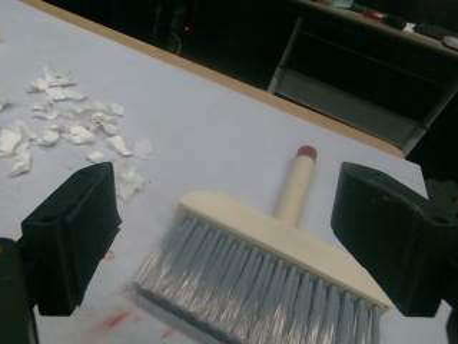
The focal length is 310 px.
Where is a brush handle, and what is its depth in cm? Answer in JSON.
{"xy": [295, 188], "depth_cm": 30.3}
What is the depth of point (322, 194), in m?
0.321
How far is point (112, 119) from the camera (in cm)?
33.4
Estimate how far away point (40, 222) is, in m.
0.065
